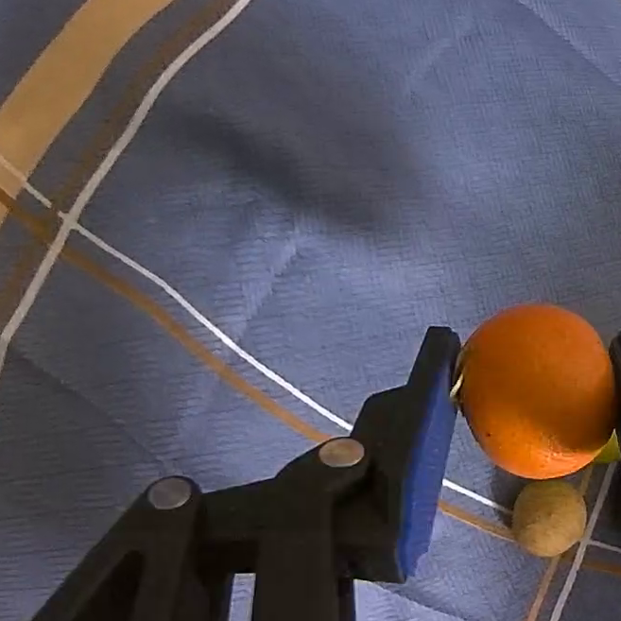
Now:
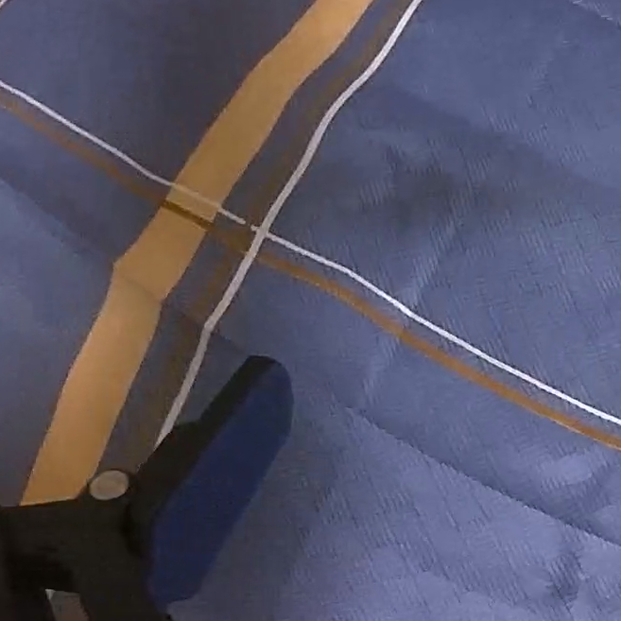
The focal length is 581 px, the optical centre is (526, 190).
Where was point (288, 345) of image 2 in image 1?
[92, 373]
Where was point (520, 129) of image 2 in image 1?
[393, 127]
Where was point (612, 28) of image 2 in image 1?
[524, 15]
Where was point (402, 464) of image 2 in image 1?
hidden
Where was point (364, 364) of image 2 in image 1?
[178, 405]
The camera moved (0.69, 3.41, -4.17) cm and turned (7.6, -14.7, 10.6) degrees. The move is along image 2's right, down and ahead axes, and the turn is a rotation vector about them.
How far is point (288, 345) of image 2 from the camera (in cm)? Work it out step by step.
Same point in image 1: (92, 373)
Lens distortion: too large to triangulate
Depth: about 18.1 cm
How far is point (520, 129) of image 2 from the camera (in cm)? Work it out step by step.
Same point in image 1: (393, 127)
Lens distortion: small
Without the rotation = (393, 127) rotated by (-7.6, 14.7, -10.6) degrees = (542, 216)
Shift in y = 216 - 129 = 87 px
Pixels from centre = 216 - 190 = 26 px
Depth = (focal length * move down - pixels from centre * move ahead) / shift = (581 * 3.41 - 26 * (-4.17)) / 87 = (1981.21 - (-108.42)) / 87 = 2089.63 / 87 = 24.0 cm
